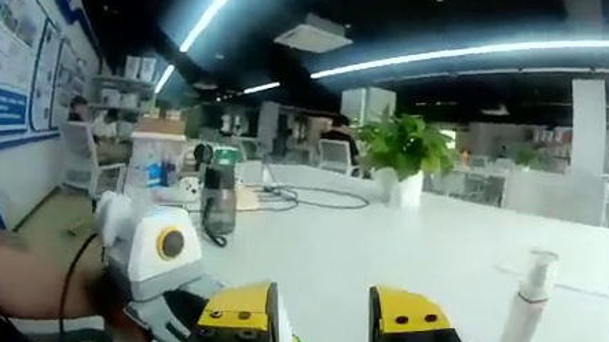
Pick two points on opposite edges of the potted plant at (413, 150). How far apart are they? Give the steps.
Actual size ≈ 26.6 cm
Endpoints: (376, 174), (442, 133)
Apparent size = sqrt((442 - 376)^2 + (174 - 133)^2) = 78 px
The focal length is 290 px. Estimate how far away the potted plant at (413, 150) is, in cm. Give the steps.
Distance = focal length * actual size / apparent size = 290 * 26.6 / 78 = 98.9 cm
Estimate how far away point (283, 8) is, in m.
3.499
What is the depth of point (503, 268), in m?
0.457
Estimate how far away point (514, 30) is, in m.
2.957
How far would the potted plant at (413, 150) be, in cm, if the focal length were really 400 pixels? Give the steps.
Distance = focal length * actual size / apparent size = 400 * 26.6 / 78 = 136.4 cm
